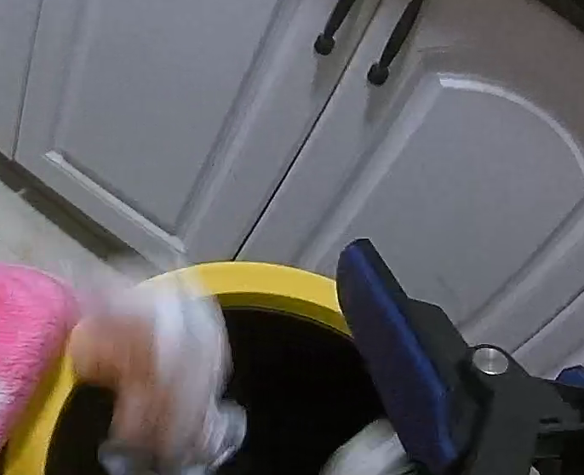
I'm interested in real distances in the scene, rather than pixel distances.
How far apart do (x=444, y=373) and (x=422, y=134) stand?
47.7cm

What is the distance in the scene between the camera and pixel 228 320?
31.7 cm

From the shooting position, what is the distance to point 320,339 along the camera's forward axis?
1.108ft

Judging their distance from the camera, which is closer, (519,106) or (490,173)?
(519,106)

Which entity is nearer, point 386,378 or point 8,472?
point 386,378

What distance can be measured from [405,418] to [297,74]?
49.1cm

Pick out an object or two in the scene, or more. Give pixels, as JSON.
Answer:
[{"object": "orange-and-white plastic bag", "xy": [163, 398]}]

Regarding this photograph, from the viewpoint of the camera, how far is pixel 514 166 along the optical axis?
520 mm

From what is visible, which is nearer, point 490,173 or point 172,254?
point 490,173

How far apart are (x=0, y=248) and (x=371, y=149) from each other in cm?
63.3

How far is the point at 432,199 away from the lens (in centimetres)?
57.3

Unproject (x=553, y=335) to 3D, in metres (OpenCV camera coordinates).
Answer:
(0.348, 0.143, 0.623)

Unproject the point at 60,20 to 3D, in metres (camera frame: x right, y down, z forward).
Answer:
(-0.297, -0.280, 0.589)

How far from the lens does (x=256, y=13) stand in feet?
1.673

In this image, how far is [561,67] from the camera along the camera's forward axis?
1.464 feet

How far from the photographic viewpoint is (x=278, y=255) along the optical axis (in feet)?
2.279

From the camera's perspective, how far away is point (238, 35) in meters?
0.532

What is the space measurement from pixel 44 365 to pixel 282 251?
19.97 inches
